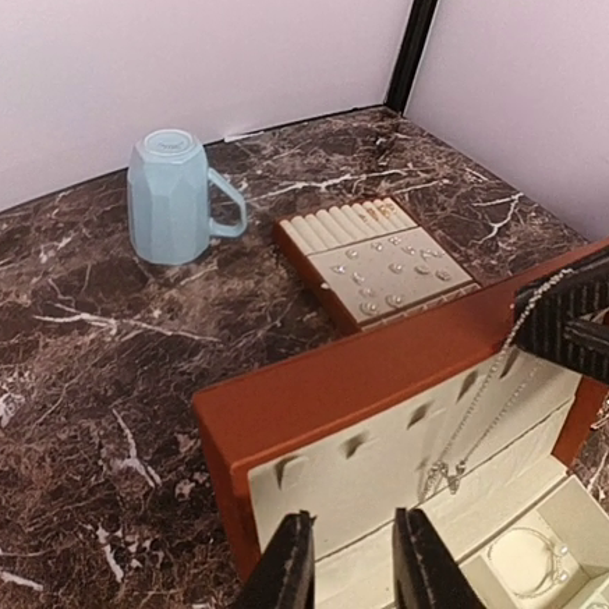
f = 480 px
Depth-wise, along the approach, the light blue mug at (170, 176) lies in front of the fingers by 32 centimeters.
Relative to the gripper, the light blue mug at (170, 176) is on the left.
